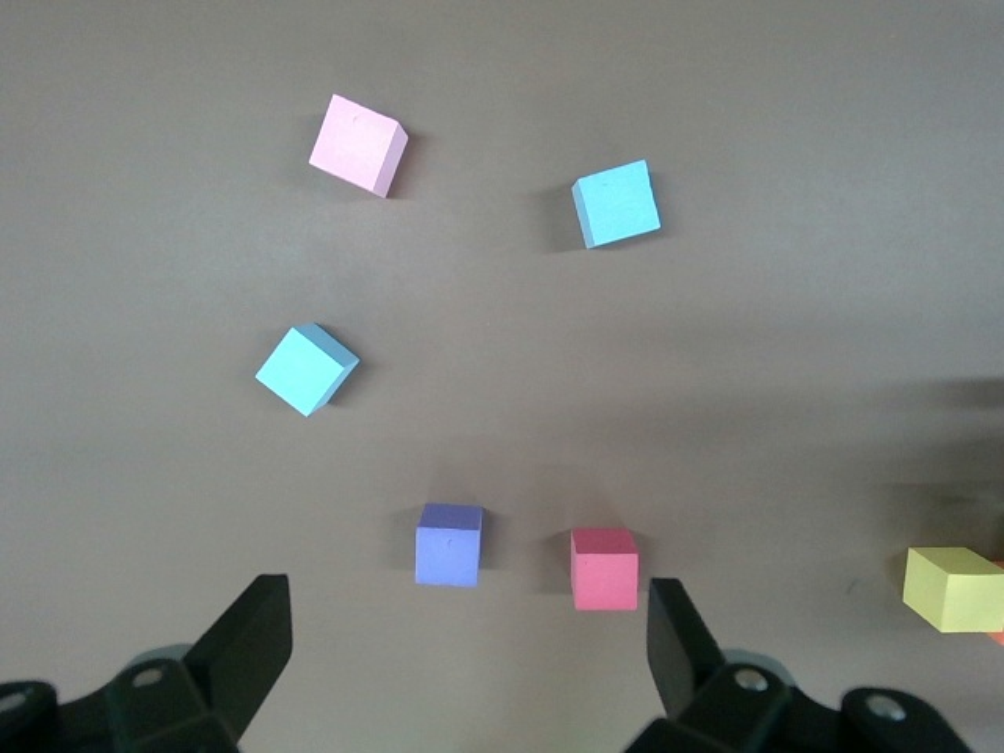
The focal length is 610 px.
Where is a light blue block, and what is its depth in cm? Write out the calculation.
Position in the image: (308, 364)
Endpoints: (282, 399), (331, 336)
Size in the image = √((331 - 282)² + (399 - 336)²) = 80 px
True size ≈ 7.5 cm
Depth = focal length × true size / size in the image = 610 × 7.5 / 80 = 57.2 cm
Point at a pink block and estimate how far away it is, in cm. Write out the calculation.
Position in the image: (361, 145)
Endpoints: (344, 180), (374, 112)
Size in the image = √((374 - 344)² + (180 - 112)²) = 74 px
True size ≈ 6.2 cm
Depth = focal length × true size / size in the image = 610 × 6.2 / 74 = 51.1 cm
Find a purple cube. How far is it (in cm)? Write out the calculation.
Position in the image: (447, 537)
Endpoints: (445, 585), (450, 504)
Size in the image = √((450 - 445)² + (585 - 504)²) = 81 px
True size ≈ 8.1 cm
Depth = focal length × true size / size in the image = 610 × 8.1 / 81 = 61.0 cm
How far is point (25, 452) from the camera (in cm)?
63.6
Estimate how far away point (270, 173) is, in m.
0.58
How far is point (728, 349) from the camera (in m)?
0.61
